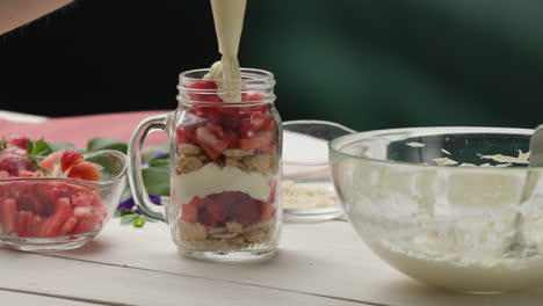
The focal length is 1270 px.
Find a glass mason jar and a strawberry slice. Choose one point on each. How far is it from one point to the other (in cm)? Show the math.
Glass mason jar: pixel (219, 168), depth ≈ 86.3 cm
Strawberry slice: pixel (58, 217), depth ≈ 90.0 cm
Gap across the image ≈ 12.1 cm
Depth gap = 90.0 − 86.3 = 3.7 cm
Distance = √(gap across the image² + depth gap²) = √(12.1² + 3.7²) = 12.7 cm
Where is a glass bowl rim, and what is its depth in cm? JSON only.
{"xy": [428, 129], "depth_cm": 90.5}
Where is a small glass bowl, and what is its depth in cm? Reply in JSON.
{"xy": [309, 170], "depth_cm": 107.5}
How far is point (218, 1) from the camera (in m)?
0.869
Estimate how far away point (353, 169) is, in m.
0.805
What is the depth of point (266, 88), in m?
0.889
